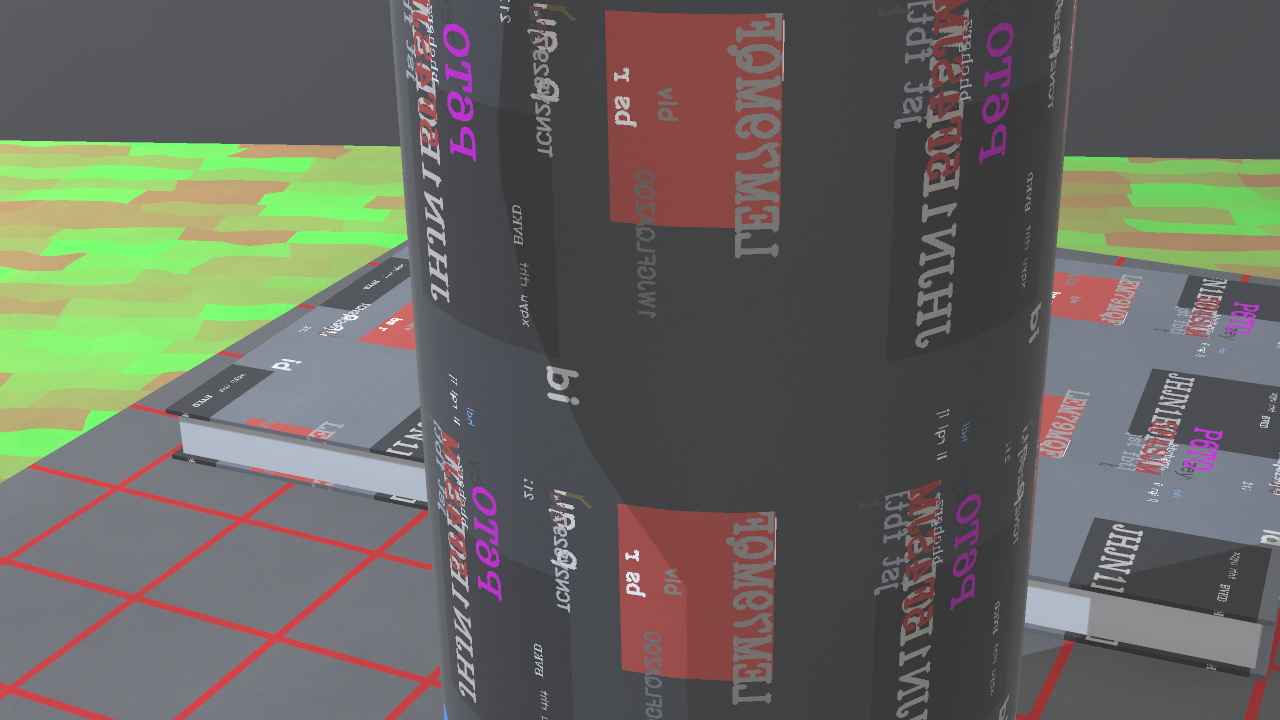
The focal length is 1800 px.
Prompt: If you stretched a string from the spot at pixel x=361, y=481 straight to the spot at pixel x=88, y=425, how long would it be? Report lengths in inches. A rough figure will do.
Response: 3 inches

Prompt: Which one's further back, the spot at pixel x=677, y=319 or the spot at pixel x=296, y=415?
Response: the spot at pixel x=296, y=415

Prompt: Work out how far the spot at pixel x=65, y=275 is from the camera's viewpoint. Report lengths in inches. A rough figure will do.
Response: 19 inches

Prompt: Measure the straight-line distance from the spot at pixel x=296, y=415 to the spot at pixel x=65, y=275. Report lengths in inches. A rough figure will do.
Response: 6 inches

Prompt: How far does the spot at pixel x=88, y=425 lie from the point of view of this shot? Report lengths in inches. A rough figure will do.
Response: 16 inches

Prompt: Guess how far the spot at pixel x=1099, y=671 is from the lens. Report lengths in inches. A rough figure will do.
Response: 12 inches

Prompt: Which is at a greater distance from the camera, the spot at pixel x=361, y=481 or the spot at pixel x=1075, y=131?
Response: the spot at pixel x=1075, y=131

